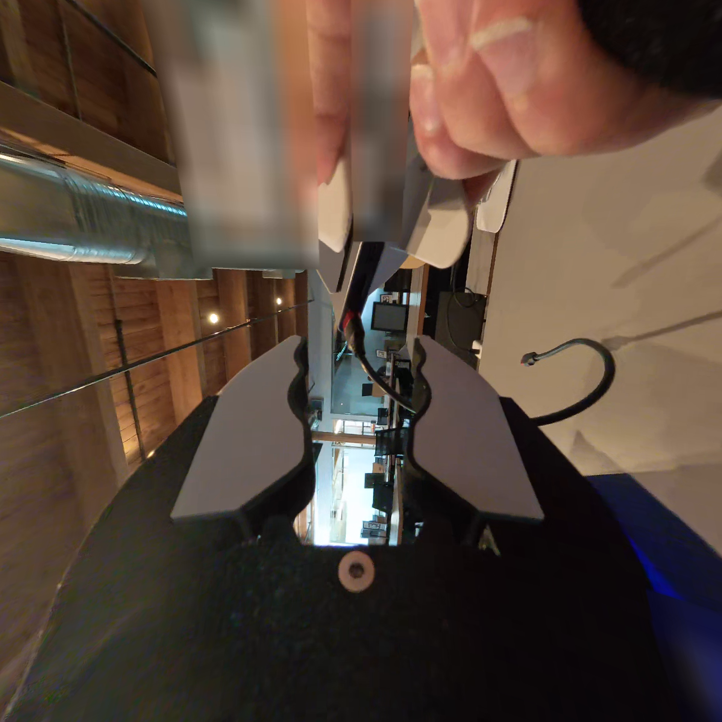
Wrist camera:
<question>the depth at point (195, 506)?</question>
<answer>About 62 mm</answer>
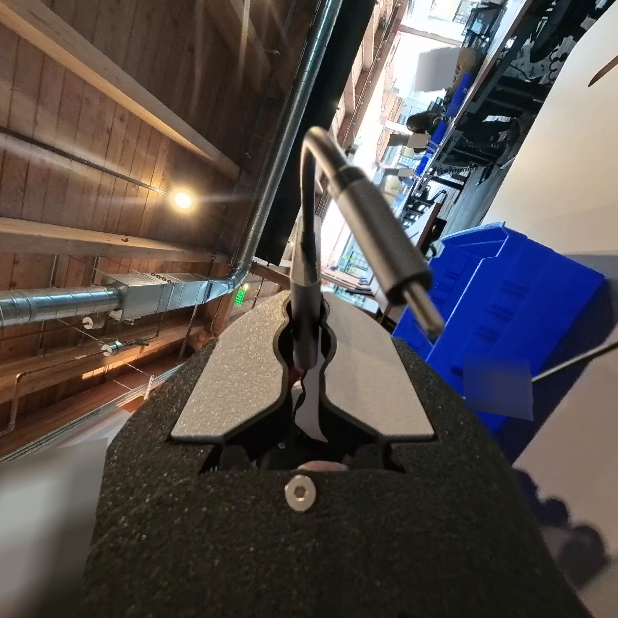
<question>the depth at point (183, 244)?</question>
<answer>About 3601 mm</answer>
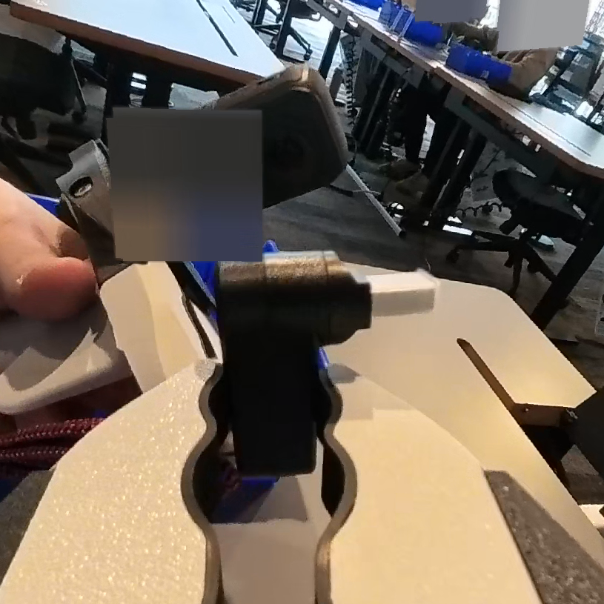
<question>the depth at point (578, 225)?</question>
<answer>About 2968 mm</answer>
